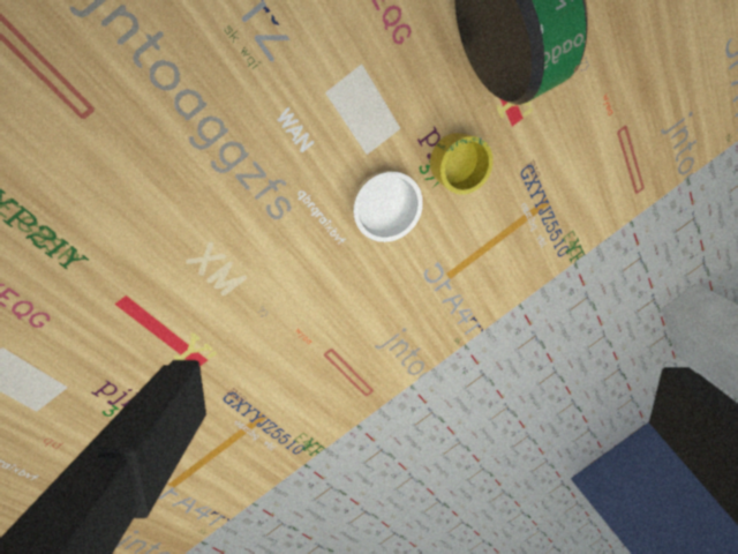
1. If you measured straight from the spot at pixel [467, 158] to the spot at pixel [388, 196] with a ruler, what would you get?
7 centimeters.
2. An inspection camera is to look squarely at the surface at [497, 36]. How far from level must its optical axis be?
0°.
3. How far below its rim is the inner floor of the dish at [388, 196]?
1 centimeter.
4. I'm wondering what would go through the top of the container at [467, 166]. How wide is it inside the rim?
3 centimeters.
